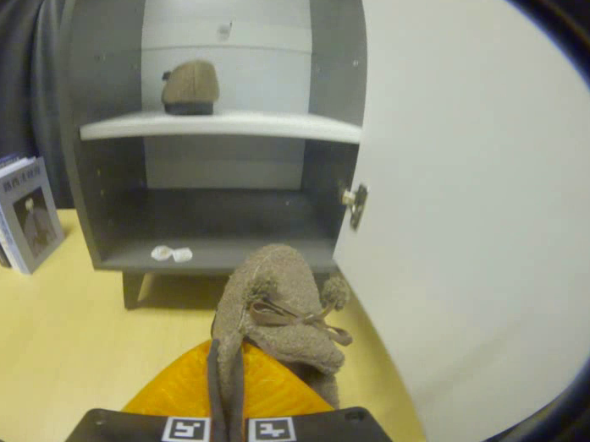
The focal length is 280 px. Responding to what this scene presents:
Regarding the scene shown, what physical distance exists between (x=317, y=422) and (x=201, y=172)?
0.555 metres

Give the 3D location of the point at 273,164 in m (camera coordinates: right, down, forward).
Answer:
(-0.041, -0.137, 0.575)

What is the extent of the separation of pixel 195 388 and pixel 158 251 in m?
0.297

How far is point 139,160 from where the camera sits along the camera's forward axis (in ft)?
1.467

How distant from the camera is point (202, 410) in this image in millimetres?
70

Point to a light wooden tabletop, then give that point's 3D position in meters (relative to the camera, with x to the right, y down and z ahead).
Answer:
(46, 343), at (-0.370, 0.220, 0.255)

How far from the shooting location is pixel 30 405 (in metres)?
0.148

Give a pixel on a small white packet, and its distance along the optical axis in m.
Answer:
(177,254), 0.341 m

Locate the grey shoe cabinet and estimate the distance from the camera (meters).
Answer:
(105,90), 0.270 meters

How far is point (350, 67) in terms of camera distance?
0.330m

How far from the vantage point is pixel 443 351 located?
180mm

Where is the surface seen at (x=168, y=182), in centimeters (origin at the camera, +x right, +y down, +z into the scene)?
(-26.0, -9.8, 53.4)

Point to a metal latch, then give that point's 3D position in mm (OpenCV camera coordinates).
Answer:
(355,202), at (76, -26, 336)

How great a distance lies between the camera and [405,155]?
24.7 cm

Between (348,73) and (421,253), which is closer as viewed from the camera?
(421,253)

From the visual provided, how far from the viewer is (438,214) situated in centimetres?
21.0

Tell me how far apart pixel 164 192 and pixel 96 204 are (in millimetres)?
242

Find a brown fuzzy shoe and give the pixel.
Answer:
(283,307)

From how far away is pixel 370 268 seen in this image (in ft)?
1.005

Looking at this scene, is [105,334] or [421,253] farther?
[105,334]

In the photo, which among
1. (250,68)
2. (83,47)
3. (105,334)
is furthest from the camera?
(250,68)

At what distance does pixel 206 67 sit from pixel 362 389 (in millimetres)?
515
